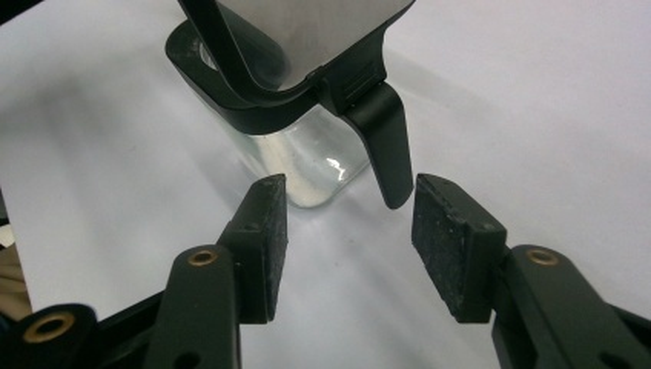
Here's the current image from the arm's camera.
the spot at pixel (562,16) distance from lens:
207 millimetres
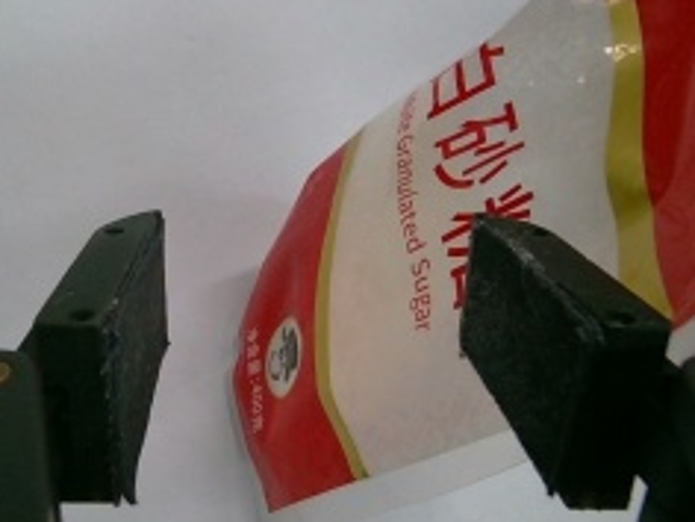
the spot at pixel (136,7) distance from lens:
261 millimetres
